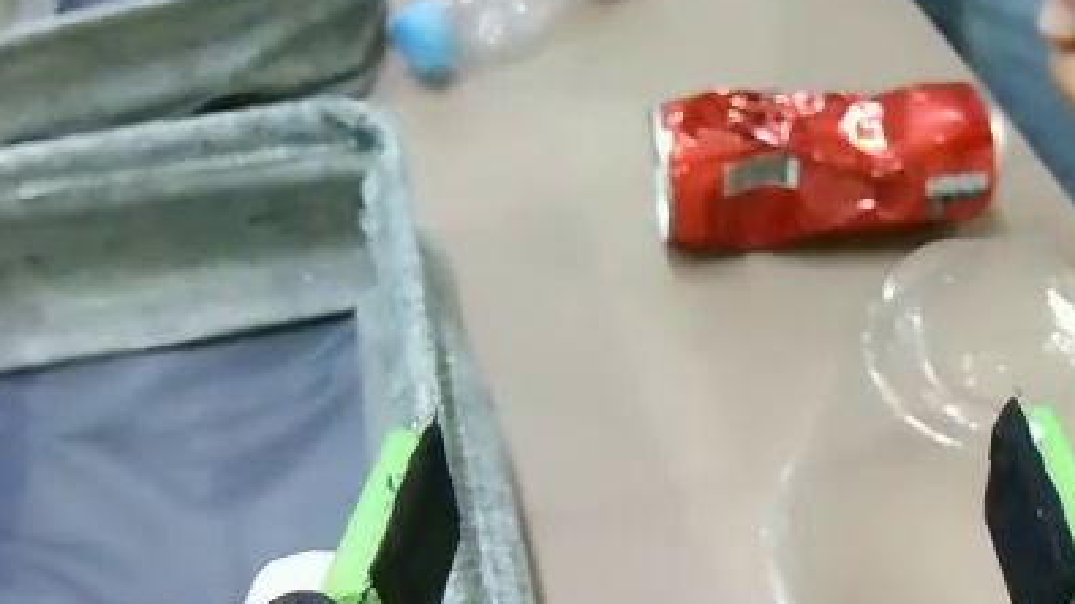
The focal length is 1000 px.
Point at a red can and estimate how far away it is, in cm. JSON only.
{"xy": [825, 164], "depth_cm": 34.3}
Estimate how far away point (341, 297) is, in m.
0.34
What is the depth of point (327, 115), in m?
0.32
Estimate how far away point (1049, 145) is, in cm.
57.0
